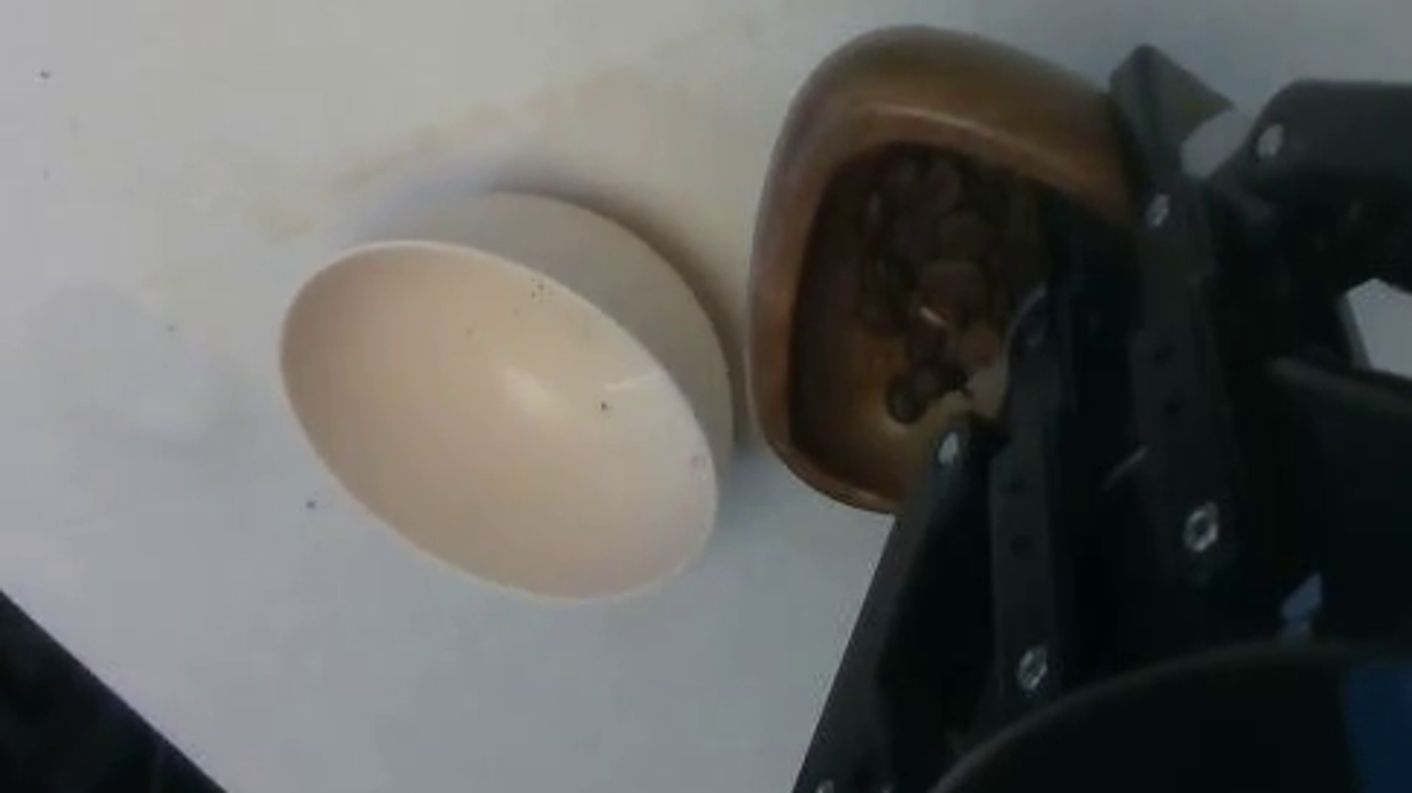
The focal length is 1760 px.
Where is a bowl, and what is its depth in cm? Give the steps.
Location: (509, 425)
Endpoints: (286, 396), (730, 396)
Size in pixels = 730 - 286 = 444 px
Physical size ~ 11.5 cm
Distance = focal length * physical size / size in pixels = 1760 * 11.5 / 444 = 45.6 cm
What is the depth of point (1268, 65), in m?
0.379
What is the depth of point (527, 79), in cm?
43.8
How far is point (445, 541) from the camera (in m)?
0.483
